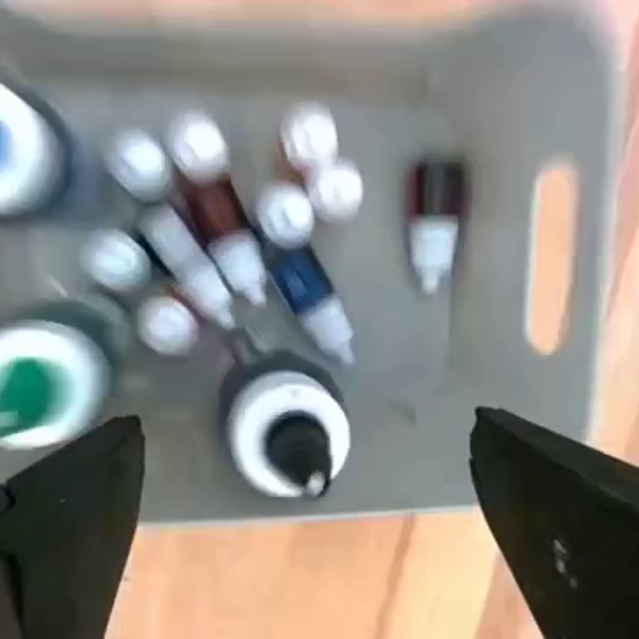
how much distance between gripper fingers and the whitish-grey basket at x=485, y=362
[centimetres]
14.2 centimetres
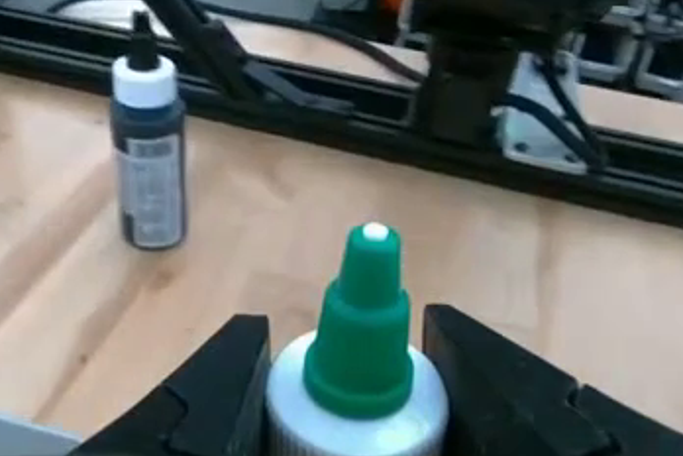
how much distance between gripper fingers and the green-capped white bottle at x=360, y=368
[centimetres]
2.8 centimetres
